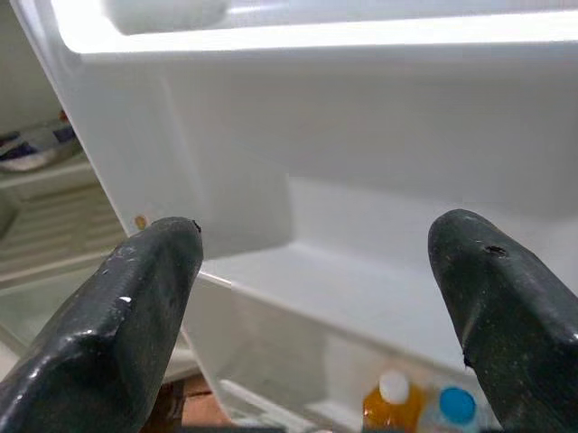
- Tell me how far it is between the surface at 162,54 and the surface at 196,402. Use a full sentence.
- Measured point to point, the surface at 162,54 and the surface at 196,402 are 0.684 m apart.
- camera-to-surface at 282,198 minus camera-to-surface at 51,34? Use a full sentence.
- How much farther the surface at 282,198 is than the surface at 51,34 from the camera: 0.095 m.
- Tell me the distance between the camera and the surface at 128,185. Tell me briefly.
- The scene depth at the surface at 128,185 is 0.333 m.
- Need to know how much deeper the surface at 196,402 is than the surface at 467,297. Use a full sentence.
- Measured from the camera, the surface at 196,402 sits behind the surface at 467,297 by 0.630 m.
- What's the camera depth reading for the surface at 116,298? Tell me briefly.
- The surface at 116,298 sits 0.061 m from the camera.
